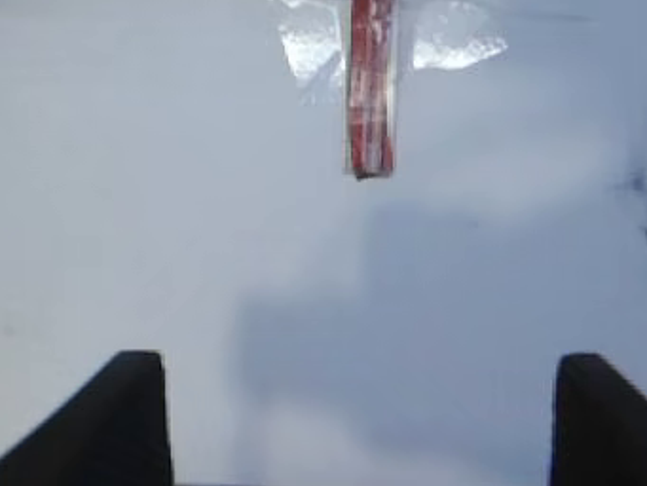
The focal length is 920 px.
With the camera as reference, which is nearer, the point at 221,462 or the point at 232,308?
the point at 221,462

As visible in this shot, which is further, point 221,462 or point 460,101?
point 460,101

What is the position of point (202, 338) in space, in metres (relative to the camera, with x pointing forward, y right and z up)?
(0.231, -0.030, -0.023)

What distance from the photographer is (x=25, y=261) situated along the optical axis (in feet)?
0.758

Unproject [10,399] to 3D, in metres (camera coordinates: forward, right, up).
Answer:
(0.231, -0.075, -0.037)

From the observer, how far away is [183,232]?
231 millimetres

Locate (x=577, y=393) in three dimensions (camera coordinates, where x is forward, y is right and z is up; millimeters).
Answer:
(111, 30, -18)

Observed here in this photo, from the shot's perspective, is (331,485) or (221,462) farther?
(331,485)

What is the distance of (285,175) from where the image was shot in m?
0.231

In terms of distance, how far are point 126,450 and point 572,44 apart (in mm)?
170

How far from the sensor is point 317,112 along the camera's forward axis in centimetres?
23.1

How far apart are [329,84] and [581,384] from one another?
13.6 cm

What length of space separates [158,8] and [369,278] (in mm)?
86

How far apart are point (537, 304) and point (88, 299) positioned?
0.111 metres

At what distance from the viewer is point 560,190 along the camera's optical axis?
9.08 inches

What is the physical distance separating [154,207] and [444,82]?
0.079 meters

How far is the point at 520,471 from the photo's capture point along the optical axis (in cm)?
8.8

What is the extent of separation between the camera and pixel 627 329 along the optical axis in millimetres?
230

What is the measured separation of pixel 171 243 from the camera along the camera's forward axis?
0.231 metres

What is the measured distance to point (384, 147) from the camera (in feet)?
0.757

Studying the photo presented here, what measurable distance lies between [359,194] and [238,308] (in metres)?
0.041
